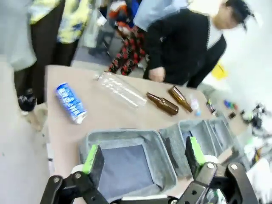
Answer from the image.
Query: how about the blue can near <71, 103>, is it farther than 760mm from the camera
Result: No.
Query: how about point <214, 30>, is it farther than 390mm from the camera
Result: Yes.
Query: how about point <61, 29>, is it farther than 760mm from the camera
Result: No.
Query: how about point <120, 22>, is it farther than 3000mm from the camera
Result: No.
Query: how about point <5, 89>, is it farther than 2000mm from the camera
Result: No.
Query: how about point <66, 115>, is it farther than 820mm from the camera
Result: No.
